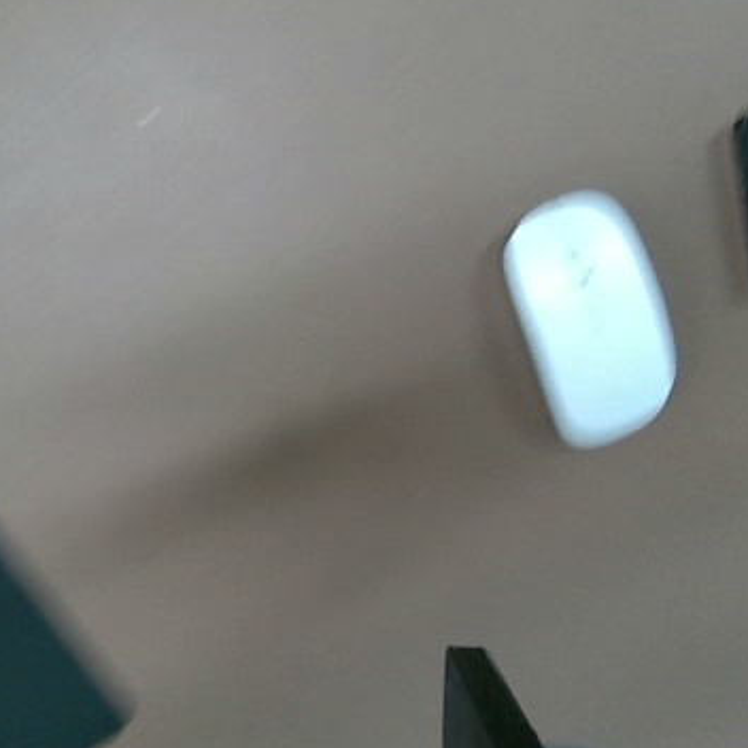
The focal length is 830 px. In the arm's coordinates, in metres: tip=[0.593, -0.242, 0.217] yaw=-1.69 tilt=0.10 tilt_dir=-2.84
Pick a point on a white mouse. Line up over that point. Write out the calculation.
White mouse: at (576, 264)
Going straight down, the gripper lands at: (213, 399)
Offset right in the image ≈ 0.163 m
Offset up in the image ≈ 0.061 m
Image right, in the arm's axes = (cos(yaw), sin(yaw)) = (cos(-1.69), sin(-1.69)) = (-0.119, -0.993)
Image up, in the arm's axes = (-sin(yaw), cos(yaw)) = (0.993, -0.119)
Move = offset right * image right + offset up * image up = 0.163 * (-0.119, -0.993) + 0.061 * (0.993, -0.119) = (0.041, -0.169) m
Target = tip + move = (0.593, -0.242) + (0.041, -0.169) = (0.634, -0.411) m
Distance to move = sqrt(0.041^2 + (-0.169)^2) = 0.174 m
Already lined up (within 0.02 m)? 0.174 >= 0.02, so no
